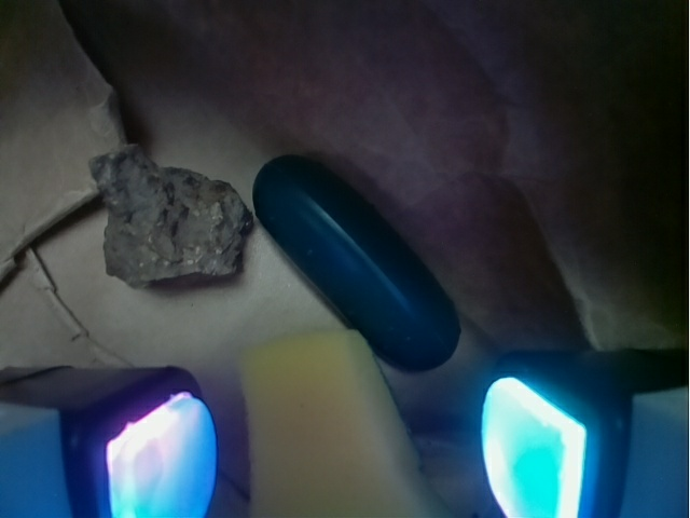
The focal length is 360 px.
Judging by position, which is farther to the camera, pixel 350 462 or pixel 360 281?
pixel 360 281

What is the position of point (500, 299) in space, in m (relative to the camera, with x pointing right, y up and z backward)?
(0.046, -0.009, -0.094)

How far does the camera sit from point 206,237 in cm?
8.0

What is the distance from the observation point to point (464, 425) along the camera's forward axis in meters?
0.105

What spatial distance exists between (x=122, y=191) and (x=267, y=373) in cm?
4.9

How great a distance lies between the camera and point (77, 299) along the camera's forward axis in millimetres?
95

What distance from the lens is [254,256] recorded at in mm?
103

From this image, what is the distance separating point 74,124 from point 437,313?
0.112 metres

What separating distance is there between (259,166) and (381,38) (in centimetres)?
4.8

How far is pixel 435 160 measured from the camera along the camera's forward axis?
83mm

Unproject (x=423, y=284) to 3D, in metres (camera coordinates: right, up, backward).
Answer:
(0.024, -0.005, -0.092)

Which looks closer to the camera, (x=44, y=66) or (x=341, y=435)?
(x=341, y=435)

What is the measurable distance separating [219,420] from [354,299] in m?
0.052

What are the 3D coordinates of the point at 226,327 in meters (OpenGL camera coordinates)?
(-0.029, -0.018, -0.101)

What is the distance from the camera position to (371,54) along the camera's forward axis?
7.5 cm

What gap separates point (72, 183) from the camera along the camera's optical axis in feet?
0.306

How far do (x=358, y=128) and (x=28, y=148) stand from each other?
0.093m

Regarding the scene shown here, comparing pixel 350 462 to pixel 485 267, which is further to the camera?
pixel 485 267

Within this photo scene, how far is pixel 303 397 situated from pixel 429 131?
0.210ft

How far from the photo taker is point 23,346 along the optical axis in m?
0.092

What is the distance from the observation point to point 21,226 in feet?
0.302
